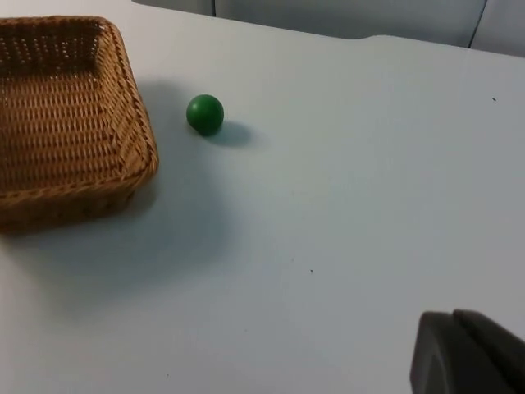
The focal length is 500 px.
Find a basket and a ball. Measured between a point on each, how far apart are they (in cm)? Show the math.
Basket: at (66, 123), depth ≈ 57.6 cm
Ball: at (203, 113), depth ≈ 56.1 cm
Difference in the image plane ≈ 15.8 cm
Depth difference = 57.6 - 56.1 = 1.5 cm
Straight-line distance = √(difference in the image plane² + depth difference²) = √(15.8² + 1.5²) = 15.9 cm
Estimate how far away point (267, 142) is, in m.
0.580
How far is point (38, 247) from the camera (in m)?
0.473
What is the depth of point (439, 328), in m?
0.107
